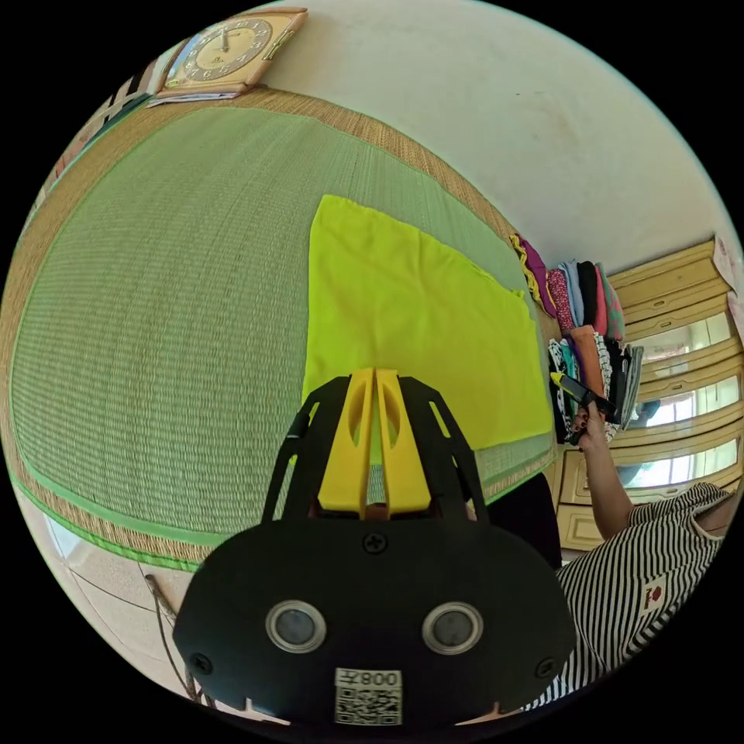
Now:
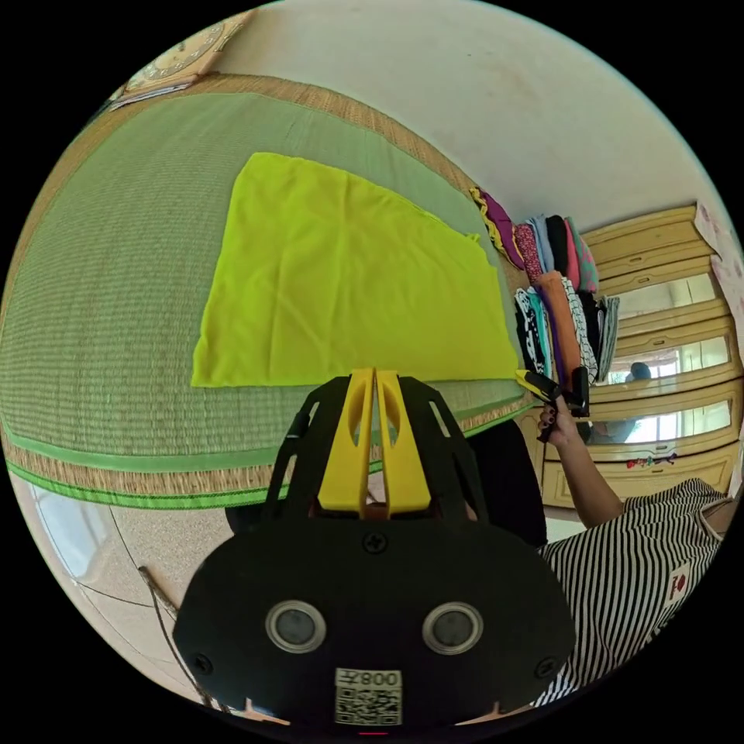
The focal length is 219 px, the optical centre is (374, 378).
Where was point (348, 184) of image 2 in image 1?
[420, 244]
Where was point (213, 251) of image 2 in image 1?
[297, 313]
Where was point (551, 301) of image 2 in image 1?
[583, 356]
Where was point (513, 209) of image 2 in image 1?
[546, 253]
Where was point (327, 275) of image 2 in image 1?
[410, 351]
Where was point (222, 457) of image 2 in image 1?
hidden
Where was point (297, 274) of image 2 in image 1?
[384, 350]
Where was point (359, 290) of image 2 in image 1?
[435, 365]
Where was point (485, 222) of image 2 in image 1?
[524, 272]
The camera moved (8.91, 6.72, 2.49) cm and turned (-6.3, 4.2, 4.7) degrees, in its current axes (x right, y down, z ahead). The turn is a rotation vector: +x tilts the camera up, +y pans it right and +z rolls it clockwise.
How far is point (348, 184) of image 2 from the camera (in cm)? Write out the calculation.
Match in image 1: (420, 244)
Lens distortion: too large to triangulate
Depth ~ 31.6 cm
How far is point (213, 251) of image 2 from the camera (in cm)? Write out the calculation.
Match in image 1: (297, 313)
Lens distortion: too large to triangulate
Depth ~ 20.7 cm
